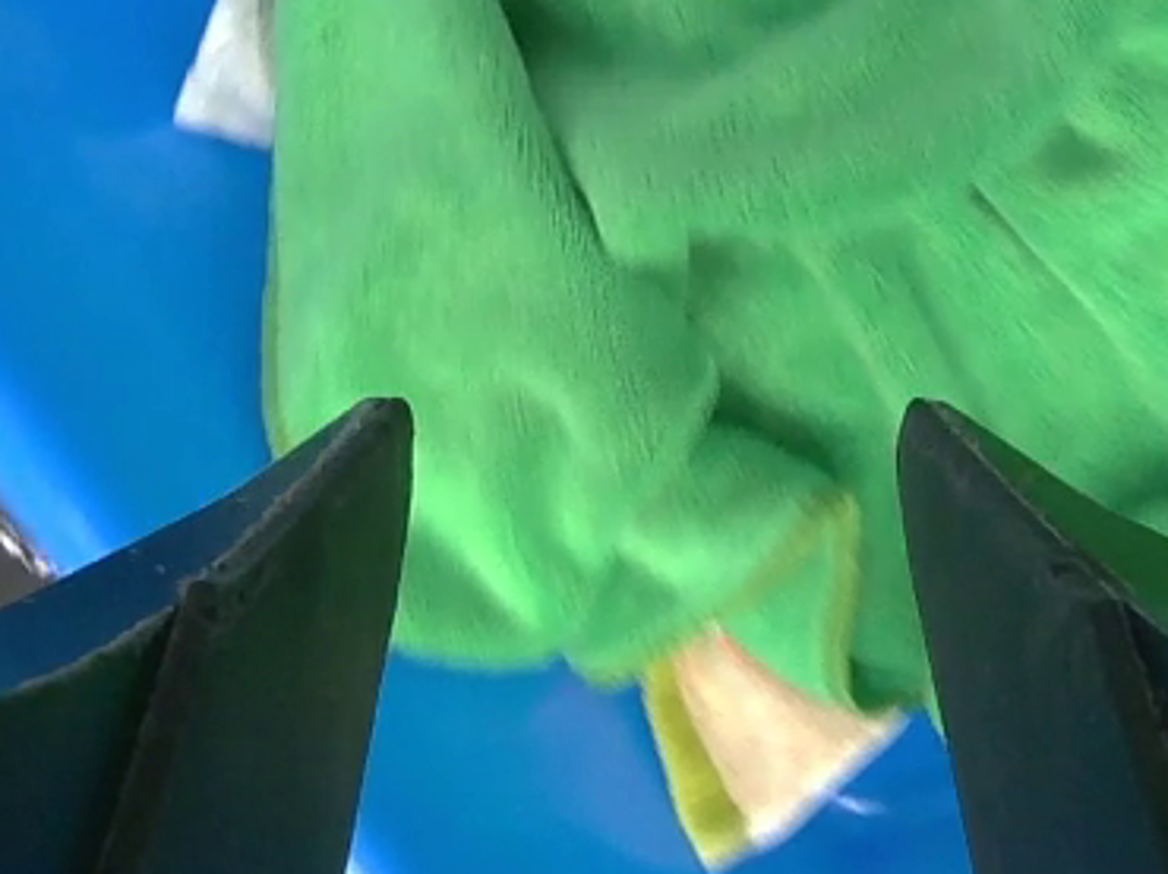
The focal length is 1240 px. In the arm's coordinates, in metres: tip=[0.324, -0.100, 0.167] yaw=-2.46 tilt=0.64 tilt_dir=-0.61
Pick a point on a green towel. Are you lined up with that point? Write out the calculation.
Green towel: pixel (831, 235)
Going straight down, the gripper lands at: (742, 275)
Error right in the picture ≈ 0.016 m
Error up in the picture ≈ 0.012 m
Picture right, in the arm's axes = (cos(yaw), sin(yaw)) = (cos(-2.46), sin(-2.46)) = (-0.777, -0.630)
Picture up, in the arm's axes = (-sin(yaw), cos(yaw)) = (0.630, -0.777)
Move = error right · picture right + error up · picture up = 0.016 · (-0.777, -0.630) + 0.012 · (0.630, -0.777) = (-0.005, -0.019) m
New position = tip + move = (0.324, -0.100) + (-0.005, -0.019) = (0.319, -0.119) m
Distance to move = √((-0.005)² + (-0.019)²) = 0.01965 m
Lined up (within 0.02 m)? 0.01965 < 0.02, so yes
